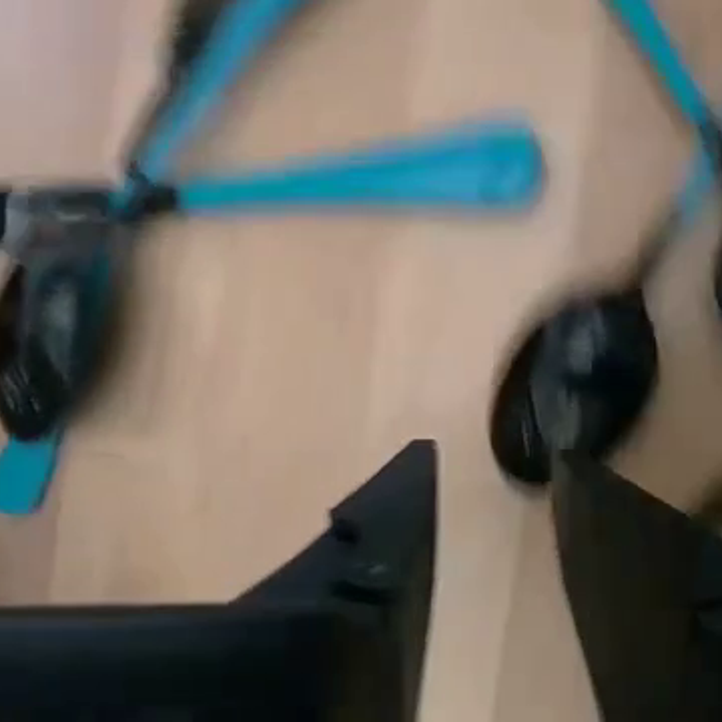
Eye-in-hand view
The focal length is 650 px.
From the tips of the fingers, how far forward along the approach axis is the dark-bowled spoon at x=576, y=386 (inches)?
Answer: 1.5 inches.
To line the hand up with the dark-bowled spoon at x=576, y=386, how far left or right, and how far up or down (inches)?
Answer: Correction is 0.7 inches to the right and 0.1 inches up.
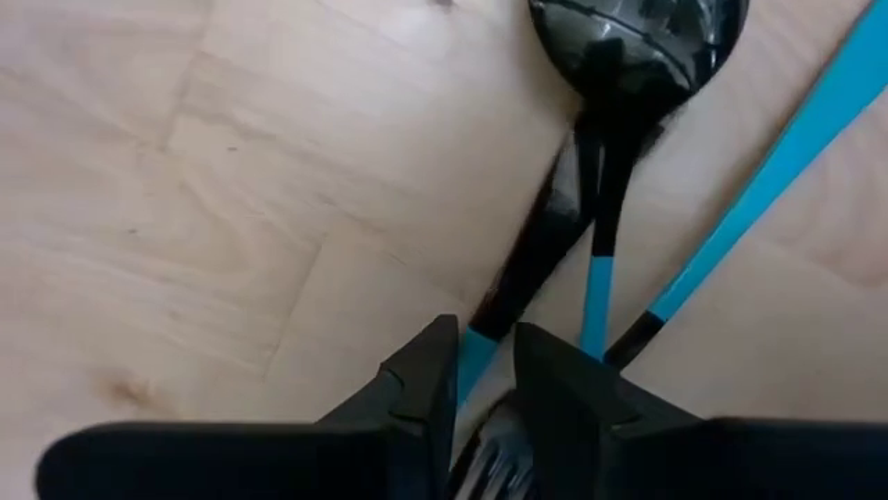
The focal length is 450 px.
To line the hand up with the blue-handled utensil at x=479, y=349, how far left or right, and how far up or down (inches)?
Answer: Correction is 0.1 inches to the left and 0.3 inches down.
